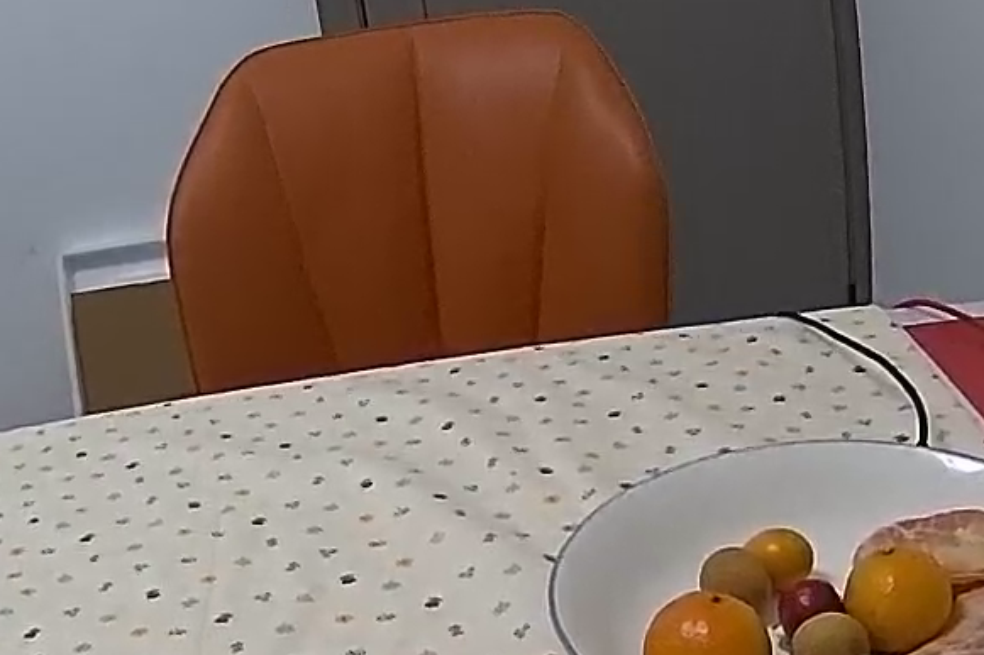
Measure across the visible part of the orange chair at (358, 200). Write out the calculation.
Physical size ≈ 46.7 cm
Opposite edges: (164, 228), (657, 158)
Apparent size = √((657 - 164)² + (228 - 158)²) = 498 px
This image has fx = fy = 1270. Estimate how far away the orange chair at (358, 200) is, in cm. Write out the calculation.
Distance = focal length × physical size / apparent size = 1270 × 46.7 / 498 = 119.1 cm
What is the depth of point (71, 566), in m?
0.605
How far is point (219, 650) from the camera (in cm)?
51.3
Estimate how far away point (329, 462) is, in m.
0.656
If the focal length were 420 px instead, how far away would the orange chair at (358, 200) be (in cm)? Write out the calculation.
Distance = focal length × physical size / apparent size = 420 × 46.7 / 498 = 39.4 cm
